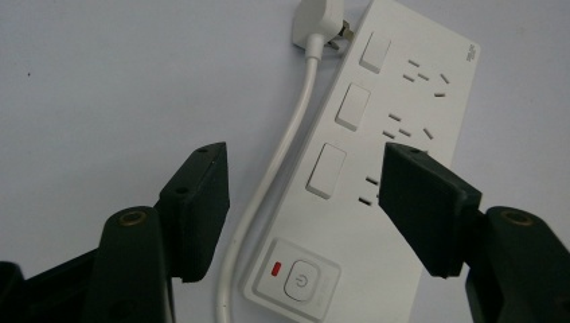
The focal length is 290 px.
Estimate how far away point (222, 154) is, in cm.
9.9
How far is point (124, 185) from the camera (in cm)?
16.5
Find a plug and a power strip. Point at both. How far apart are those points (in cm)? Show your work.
Plug: at (319, 23), depth ~ 17.9 cm
Power strip: at (335, 271), depth ~ 14.6 cm
Difference across the image ~ 14.0 cm
Depth difference = 17.9 - 14.6 = 3.3 cm
Total distance = sqrt(difference across the image**2 + depth difference**2) = sqrt(14.0**2 + 3.3**2) = 14.4 cm
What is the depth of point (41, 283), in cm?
6.2
